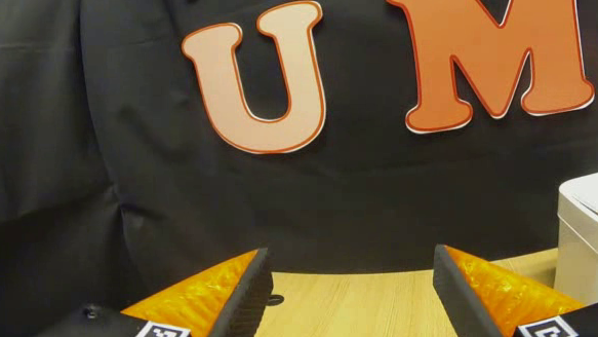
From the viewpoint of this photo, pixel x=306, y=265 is 67 cm away.
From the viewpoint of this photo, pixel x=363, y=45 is 46 cm away.
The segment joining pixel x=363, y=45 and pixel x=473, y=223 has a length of 40 cm.
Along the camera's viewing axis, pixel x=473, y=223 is 52 cm out.
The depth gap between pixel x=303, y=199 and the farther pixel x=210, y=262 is 12 cm.
